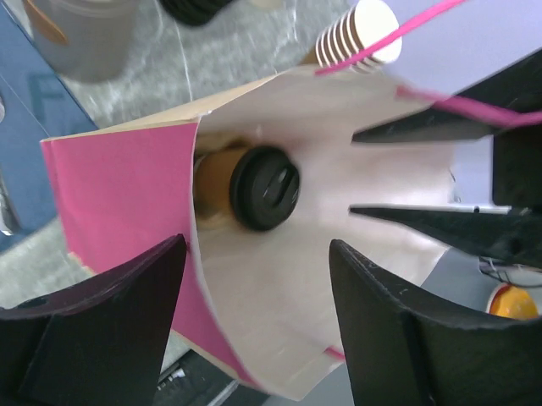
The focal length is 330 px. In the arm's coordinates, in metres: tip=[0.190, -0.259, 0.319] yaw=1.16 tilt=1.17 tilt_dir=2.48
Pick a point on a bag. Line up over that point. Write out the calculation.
Bag: at (123, 161)
Where the gripper would land: (139, 263)
Error right in the image ≈ -0.054 m
Error up in the image ≈ 0.042 m
Image right, in the arm's axes = (cos(yaw), sin(yaw)) = (cos(1.16), sin(1.16)) = (0.399, 0.917)
Image up, in the arm's axes = (-sin(yaw), cos(yaw)) = (-0.917, 0.399)
Move = error right · image right + error up · image up = -0.054 · (0.399, 0.917) + 0.042 · (-0.917, 0.399) = (-0.060, -0.033) m
New position = tip + move = (0.190, -0.259) + (-0.060, -0.033) = (0.130, -0.292) m
Distance to move = √((-0.060)² + (-0.033)²) = 0.068 m
Lined up before moving (within 0.02 m)? 0.068 ≥ 0.02, so no
